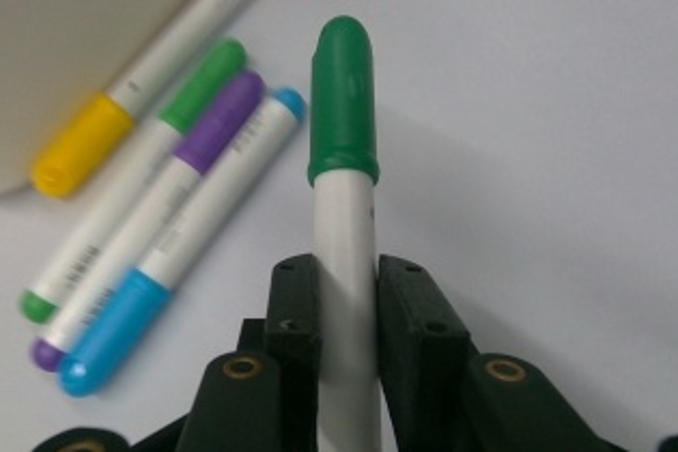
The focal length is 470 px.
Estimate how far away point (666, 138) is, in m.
0.160
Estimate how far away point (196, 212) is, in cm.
16.8
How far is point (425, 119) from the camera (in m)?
0.181
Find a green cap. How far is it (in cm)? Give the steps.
Pixel: (341, 61)
Edges: (311, 101), (373, 101)
Apparent size = 373 - 311 = 62 px
Physical size ≈ 1.7 cm
Distance from the camera = focal length × physical size / apparent size = 470 × 1.7 / 62 = 12.9 cm
